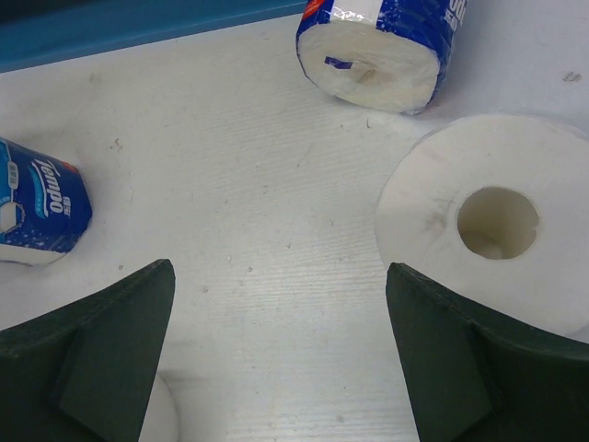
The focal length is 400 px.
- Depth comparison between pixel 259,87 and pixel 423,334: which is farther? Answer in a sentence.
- From the camera's viewpoint, the farther of pixel 259,87 and pixel 423,334 is pixel 259,87.
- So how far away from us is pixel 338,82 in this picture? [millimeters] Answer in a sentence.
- Pixel 338,82 is at a depth of 298 mm.
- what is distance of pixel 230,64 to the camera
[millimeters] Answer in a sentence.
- Measured from the camera, pixel 230,64 is 384 mm away.
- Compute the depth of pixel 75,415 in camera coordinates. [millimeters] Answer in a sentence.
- Pixel 75,415 appears at a camera distance of 79 mm.
